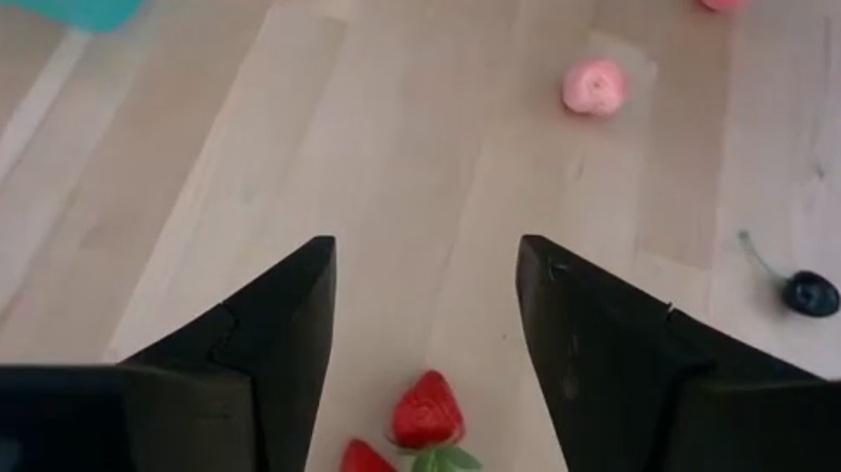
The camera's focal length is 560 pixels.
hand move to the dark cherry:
right: 21.4 cm; down: 10.3 cm; forward: 15.2 cm
